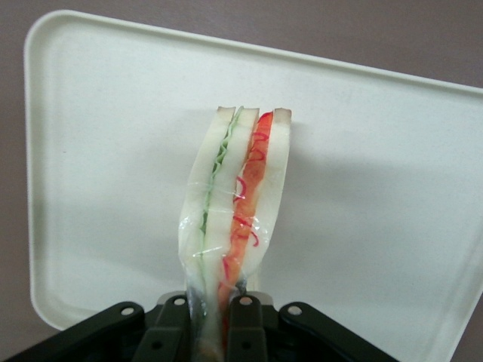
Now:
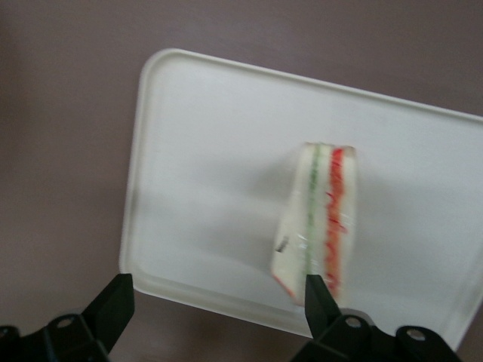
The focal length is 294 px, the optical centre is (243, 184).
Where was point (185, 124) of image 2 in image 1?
[93, 113]
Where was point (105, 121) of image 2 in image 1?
out of view
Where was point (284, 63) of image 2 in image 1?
[212, 24]
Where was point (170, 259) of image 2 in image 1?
[97, 285]
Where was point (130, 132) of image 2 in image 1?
[22, 128]
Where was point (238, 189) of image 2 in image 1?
[171, 192]
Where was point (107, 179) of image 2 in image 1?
[1, 191]
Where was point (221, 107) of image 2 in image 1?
[137, 87]
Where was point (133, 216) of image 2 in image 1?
[43, 236]
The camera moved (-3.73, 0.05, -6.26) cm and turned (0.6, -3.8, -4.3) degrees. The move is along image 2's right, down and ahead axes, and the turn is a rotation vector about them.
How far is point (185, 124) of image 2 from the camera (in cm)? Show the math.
Match in image 1: (93, 113)
Lens distortion: small
With the camera's turn undone = (93, 113) rotated by (-0.6, 3.8, 4.3) degrees = (123, 108)
Disparity in x = 123 − 185 = -62 px
Pixels from centre = 123 − 243 = -120 px
Depth = (focal length × move right − pixels from centre × move ahead) ÷ disparity = (294 × (-3.73) − (-120) × (-6.26)) ÷ (-62) = (-1096.62 − 751.2) ÷ (-62) = -1847.82 ÷ (-62) = 29.8 cm
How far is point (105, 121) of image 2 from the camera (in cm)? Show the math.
Match in image 1: out of view, so can't triangulate
Depth by eye ≈ 30.5 cm
